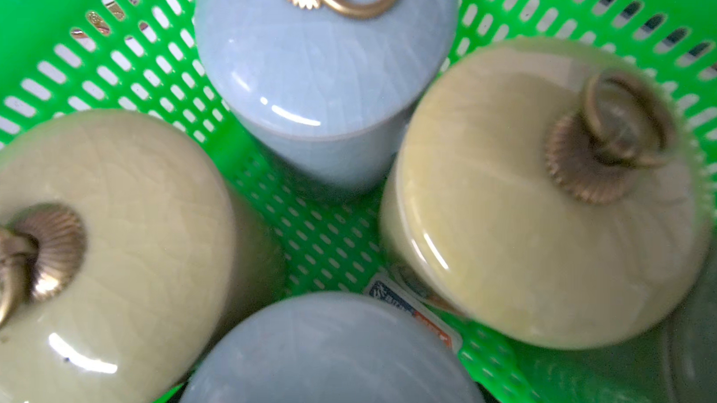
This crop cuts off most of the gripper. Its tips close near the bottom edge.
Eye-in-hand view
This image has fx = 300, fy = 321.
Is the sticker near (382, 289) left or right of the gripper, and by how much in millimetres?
right by 28 mm
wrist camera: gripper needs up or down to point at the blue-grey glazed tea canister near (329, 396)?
up
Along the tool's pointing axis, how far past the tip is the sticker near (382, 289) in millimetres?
66 mm
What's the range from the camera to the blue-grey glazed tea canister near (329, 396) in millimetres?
65 mm
